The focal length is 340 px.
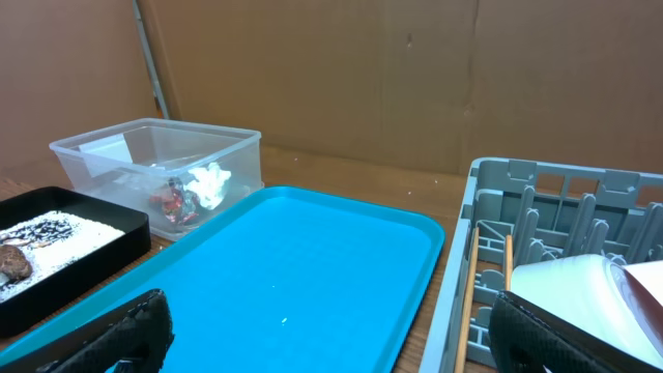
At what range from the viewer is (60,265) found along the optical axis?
41.8 centimetres

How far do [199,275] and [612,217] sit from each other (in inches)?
18.57

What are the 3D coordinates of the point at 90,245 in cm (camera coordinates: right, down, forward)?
(-32.5, 8.2, 45.5)

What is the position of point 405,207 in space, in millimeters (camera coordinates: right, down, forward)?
(118, 35, 517)

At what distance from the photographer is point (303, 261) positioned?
0.405 m

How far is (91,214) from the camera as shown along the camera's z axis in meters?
0.510

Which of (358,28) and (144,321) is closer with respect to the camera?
(144,321)

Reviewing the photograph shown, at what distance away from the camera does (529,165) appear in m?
0.395

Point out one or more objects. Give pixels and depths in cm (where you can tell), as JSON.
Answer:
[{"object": "chopsticks", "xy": [467, 300]}, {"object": "teal tray", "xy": [280, 280], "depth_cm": 37.7}]

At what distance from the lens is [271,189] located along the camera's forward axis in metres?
0.556

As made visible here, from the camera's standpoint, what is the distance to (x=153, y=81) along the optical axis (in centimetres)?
100.4

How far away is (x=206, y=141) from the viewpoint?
0.611 m

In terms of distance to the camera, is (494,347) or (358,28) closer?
(494,347)

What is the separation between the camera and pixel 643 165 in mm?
467

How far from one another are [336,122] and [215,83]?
1.160ft

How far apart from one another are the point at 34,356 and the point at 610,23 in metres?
0.605

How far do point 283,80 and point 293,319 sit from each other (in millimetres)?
538

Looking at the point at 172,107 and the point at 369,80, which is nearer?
the point at 369,80
